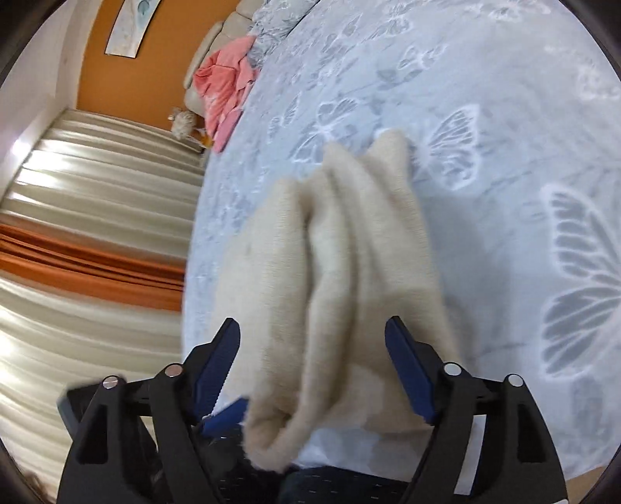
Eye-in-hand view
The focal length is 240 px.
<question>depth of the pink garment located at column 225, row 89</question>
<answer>42.9 in</answer>
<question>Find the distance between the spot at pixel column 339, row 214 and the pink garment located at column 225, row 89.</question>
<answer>57.0 in</answer>
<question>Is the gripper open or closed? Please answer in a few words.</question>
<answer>The gripper is open.</answer>
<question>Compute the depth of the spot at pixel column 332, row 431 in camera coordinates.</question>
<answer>7.2 in</answer>
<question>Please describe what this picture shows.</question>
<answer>The picture shows the two fingers of a gripper positioned over a folded, cream-coloured fabric item on a pale blue bedcover patterned with butterflies, with curtains and an orange wall in the background.</answer>
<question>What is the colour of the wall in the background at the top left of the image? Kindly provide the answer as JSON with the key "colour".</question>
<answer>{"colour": "orange"}</answer>
